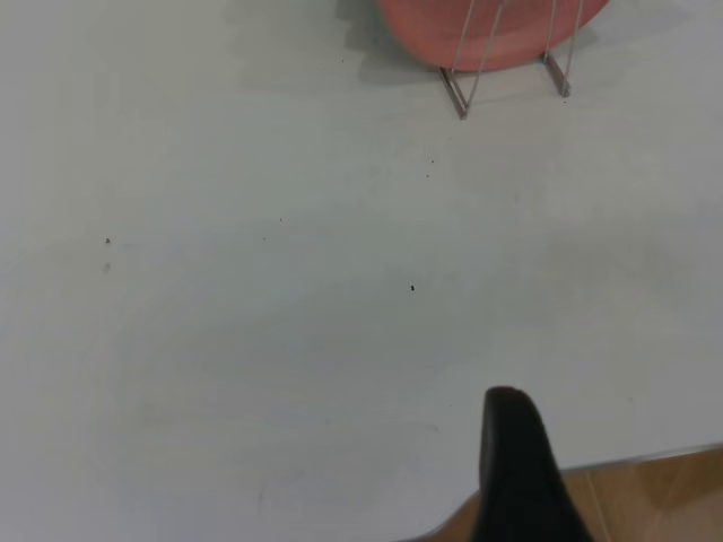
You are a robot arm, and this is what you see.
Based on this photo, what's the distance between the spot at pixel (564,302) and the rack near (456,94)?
19 cm.
